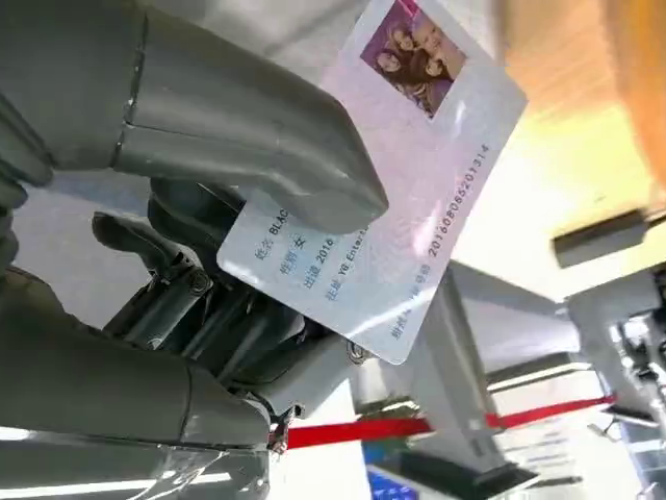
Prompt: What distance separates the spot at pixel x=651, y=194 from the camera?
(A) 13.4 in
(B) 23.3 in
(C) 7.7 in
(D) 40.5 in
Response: A

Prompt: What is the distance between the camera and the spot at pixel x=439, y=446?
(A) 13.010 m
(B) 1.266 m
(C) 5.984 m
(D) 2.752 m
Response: B

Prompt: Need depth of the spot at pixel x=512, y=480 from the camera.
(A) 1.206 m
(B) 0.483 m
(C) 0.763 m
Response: A

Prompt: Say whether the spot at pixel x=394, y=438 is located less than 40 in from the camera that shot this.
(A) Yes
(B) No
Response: B

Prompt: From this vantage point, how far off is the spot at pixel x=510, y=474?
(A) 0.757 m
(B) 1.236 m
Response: B

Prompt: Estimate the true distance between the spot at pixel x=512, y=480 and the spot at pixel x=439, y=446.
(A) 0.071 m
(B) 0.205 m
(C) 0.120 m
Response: B

